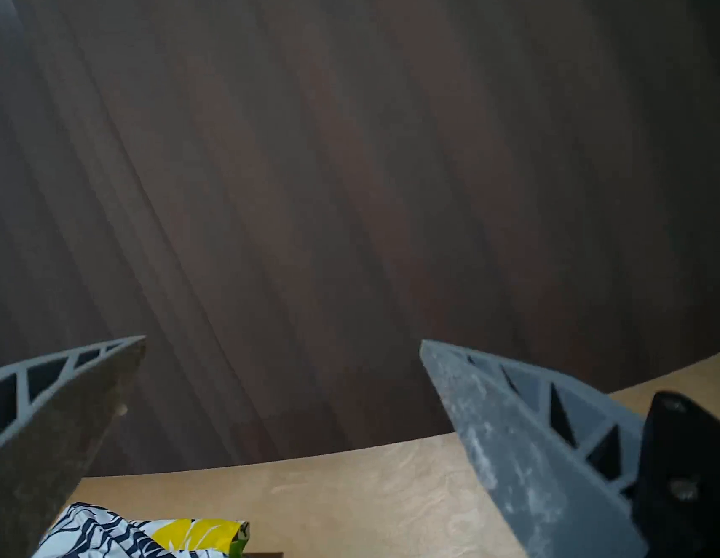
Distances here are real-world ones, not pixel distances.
distance the point at column 311, row 132 and the point at column 34, row 209
about 87.4 centimetres
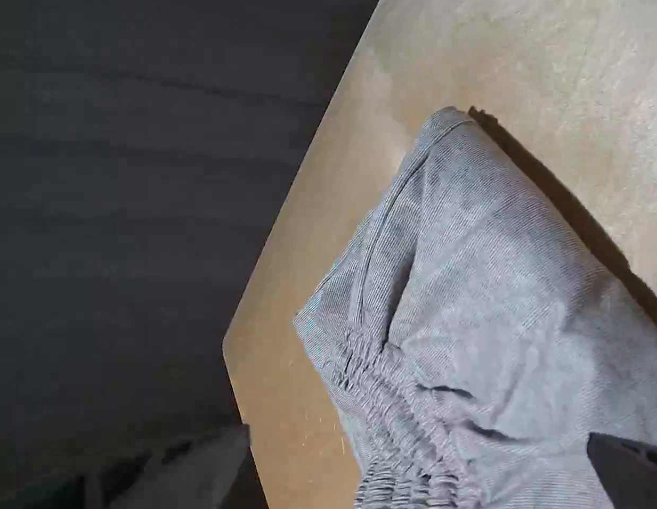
distance the point at column 201, row 76 and the point at column 580, row 276
about 89.1 centimetres
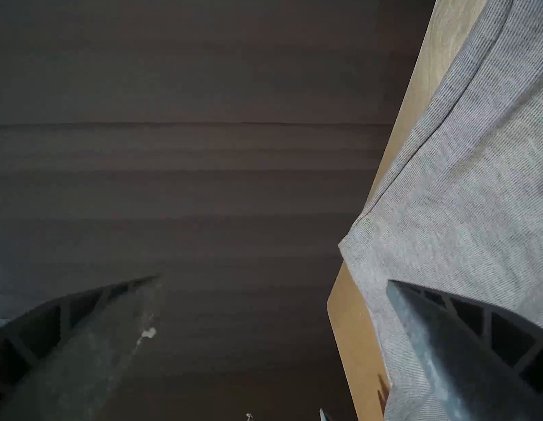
distance the point at column 515, row 217 and the point at column 486, row 280
about 5.3 centimetres
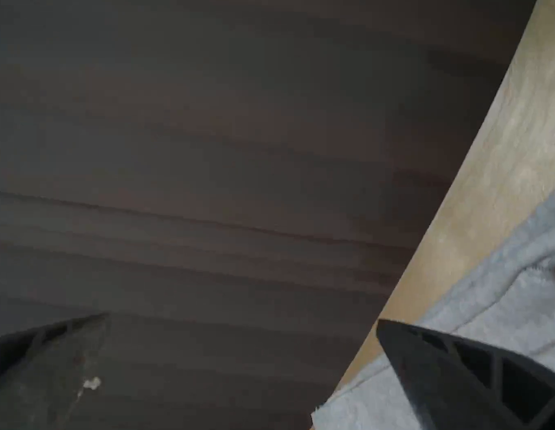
distance the point at column 178, row 425 and the point at column 359, row 202
about 108.5 centimetres
